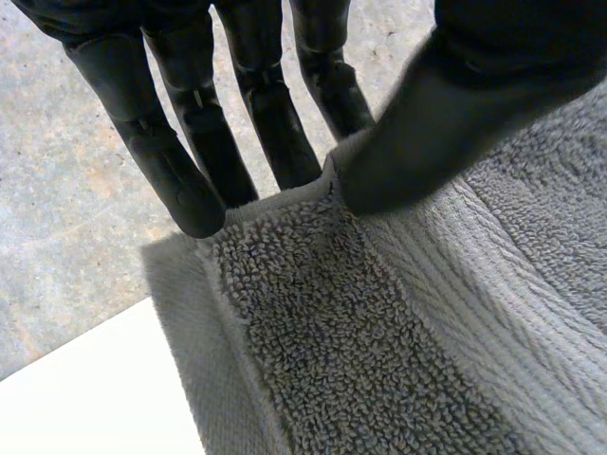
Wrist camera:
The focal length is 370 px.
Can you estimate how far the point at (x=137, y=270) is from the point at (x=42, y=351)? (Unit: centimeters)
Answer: ~14.4 centimeters
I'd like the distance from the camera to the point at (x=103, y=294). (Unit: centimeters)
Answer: It's about 46.0 centimeters away.
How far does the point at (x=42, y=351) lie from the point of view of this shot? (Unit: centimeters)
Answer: The depth is 44.4 centimeters.
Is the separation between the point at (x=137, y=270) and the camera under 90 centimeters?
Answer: Yes.
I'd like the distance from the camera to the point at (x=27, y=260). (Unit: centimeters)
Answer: 43.0 centimeters, roughly.
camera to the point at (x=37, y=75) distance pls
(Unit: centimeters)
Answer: It's roughly 40.9 centimeters from the lens.
